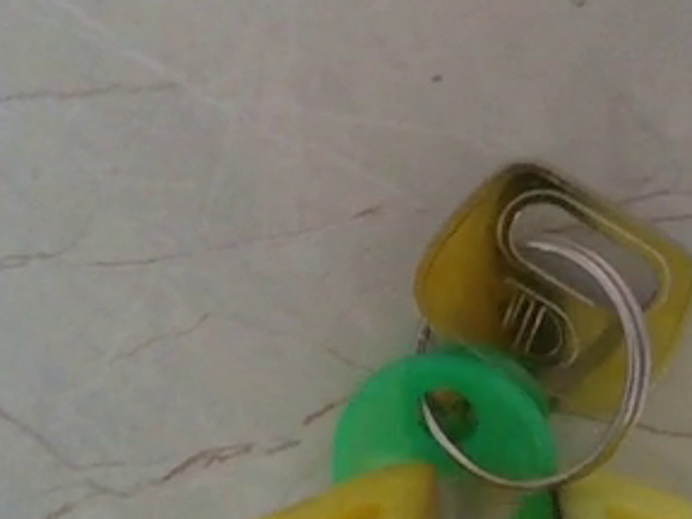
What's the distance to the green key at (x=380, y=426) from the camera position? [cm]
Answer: 9.7 cm
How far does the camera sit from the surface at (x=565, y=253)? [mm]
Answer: 89 mm
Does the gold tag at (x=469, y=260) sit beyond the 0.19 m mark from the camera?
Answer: no
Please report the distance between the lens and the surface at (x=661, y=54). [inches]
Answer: 3.3 in
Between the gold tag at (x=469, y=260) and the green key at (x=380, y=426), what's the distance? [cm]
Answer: 1.9 cm
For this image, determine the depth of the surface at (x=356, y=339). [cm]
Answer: 9.8 cm
